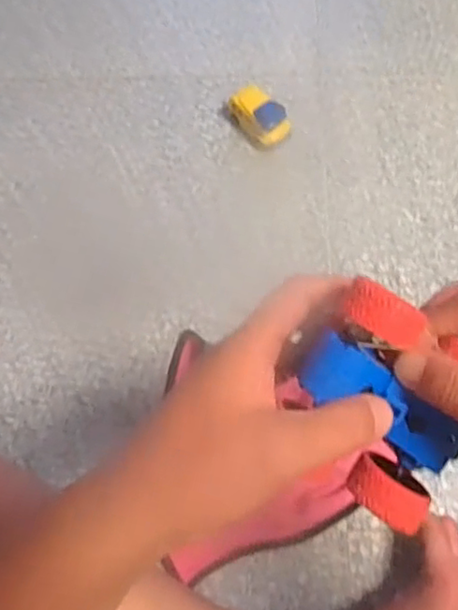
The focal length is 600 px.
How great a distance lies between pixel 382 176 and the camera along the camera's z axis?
798 millimetres

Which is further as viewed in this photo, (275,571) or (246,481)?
(275,571)

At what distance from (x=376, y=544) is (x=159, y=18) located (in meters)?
0.81

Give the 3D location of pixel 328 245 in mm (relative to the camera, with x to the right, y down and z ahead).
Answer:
(127, -77, 758)

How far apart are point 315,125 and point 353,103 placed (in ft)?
0.24

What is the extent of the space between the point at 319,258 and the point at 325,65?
34.1 centimetres

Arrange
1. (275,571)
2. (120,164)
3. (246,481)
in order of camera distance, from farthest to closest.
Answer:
1. (120,164)
2. (275,571)
3. (246,481)

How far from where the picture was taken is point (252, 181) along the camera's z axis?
805 mm

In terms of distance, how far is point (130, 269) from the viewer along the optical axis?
0.77 metres

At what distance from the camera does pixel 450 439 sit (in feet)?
0.95

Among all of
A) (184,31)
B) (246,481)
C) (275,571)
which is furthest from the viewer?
(184,31)

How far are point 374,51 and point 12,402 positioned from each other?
71.4 centimetres

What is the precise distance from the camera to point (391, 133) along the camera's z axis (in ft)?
2.70

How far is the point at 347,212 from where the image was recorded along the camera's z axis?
2.547 ft

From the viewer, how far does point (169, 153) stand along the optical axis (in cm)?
83.2

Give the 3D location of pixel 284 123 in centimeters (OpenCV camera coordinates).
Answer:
(7.8, -25.4, 80.9)

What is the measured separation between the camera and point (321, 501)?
2.107ft

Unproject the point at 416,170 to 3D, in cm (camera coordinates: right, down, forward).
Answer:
(25.8, -18.4, 79.8)

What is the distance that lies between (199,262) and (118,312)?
0.383 feet

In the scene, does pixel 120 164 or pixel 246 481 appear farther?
pixel 120 164

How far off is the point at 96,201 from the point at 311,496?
0.45m

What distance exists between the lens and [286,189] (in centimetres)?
79.5

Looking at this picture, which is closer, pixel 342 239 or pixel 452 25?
pixel 342 239
